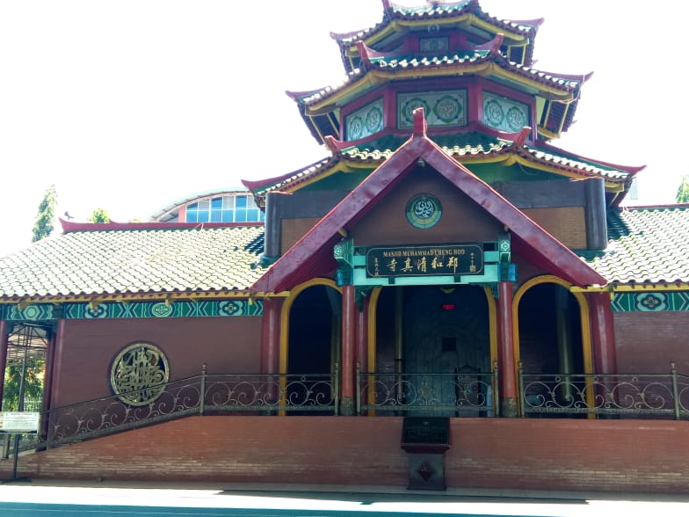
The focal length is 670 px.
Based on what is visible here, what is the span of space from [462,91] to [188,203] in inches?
1233

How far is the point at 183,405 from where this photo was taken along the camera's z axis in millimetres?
14523

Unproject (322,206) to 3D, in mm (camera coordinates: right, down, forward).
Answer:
(-497, -1223, 15588)

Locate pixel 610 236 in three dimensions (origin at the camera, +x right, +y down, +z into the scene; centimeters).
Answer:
(609, -51, 1503)

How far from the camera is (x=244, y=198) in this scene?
4443cm

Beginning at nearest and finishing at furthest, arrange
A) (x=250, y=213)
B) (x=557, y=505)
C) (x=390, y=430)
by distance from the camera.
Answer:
(x=557, y=505), (x=390, y=430), (x=250, y=213)

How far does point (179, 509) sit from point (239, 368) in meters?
5.07

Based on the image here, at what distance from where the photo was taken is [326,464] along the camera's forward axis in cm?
1183

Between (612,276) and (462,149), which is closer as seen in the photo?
(612,276)

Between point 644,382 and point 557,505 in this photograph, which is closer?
point 557,505

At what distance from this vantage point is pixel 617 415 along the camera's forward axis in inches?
496

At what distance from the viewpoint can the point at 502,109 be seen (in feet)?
56.7

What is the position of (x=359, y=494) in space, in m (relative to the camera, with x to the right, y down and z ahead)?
(0.24, 3.83, 10.82)

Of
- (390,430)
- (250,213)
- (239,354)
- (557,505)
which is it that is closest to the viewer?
(557,505)

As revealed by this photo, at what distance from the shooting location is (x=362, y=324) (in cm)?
1357

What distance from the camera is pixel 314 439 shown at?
12.0 m

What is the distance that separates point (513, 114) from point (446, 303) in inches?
221

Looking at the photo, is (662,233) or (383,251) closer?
(383,251)

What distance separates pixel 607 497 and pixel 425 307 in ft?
21.5

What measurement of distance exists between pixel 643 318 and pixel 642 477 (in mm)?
3327

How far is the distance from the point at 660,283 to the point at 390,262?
16.0 ft

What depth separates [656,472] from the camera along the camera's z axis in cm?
1077

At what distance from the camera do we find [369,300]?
1420cm
